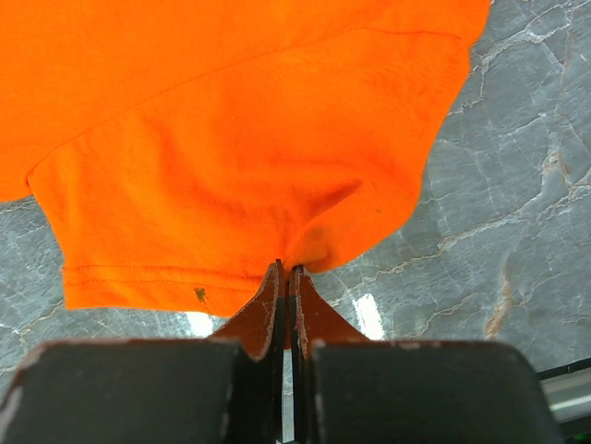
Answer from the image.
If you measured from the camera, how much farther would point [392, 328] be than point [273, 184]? about 1.0 inches
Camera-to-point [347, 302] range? about 7.2 inches
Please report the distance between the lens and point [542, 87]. about 6.7 inches
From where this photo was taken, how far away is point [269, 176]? about 6.3 inches
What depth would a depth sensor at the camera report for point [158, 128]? about 6.3 inches
